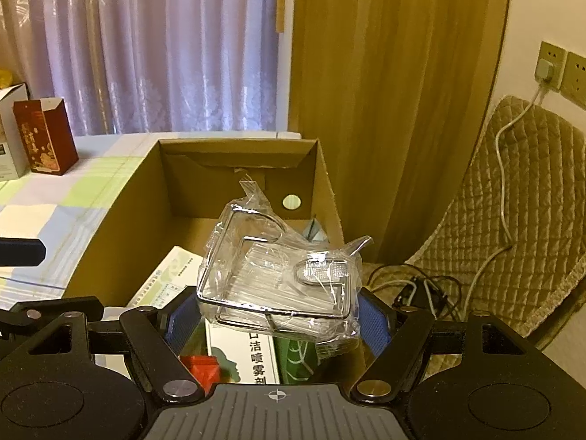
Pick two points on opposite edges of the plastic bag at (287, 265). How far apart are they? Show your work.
Physical span ≈ 6.6 cm
Opposite edges: (207, 244), (360, 285)
Span in the image = √((360 - 207)² + (285 - 244)²) = 158 px
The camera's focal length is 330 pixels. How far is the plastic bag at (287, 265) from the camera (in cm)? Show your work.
Depth = focal length · physical span / span in the image = 330 · 6.6 / 158 = 13.8 cm
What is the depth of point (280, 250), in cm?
14.3
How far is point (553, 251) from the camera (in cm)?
39.8
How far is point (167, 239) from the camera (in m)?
0.43
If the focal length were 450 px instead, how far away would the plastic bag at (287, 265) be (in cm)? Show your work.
Depth = focal length · physical span / span in the image = 450 · 6.6 / 158 = 18.8 cm
